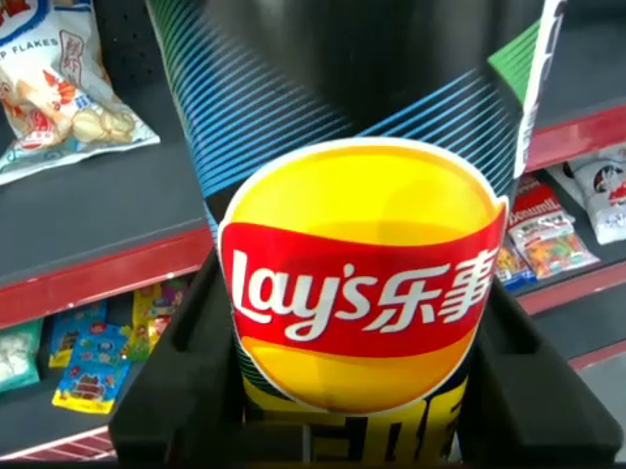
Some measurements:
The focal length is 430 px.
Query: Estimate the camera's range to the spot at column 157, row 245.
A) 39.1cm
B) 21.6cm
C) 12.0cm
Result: A
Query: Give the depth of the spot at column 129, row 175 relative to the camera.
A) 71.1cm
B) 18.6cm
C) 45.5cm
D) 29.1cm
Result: C
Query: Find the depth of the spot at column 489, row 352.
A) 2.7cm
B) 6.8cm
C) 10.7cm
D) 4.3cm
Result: B
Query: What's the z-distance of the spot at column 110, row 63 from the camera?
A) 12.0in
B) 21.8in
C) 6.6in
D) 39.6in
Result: B
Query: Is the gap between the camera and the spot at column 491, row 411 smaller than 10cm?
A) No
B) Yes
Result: B
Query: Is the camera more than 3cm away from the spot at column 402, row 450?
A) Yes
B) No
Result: A
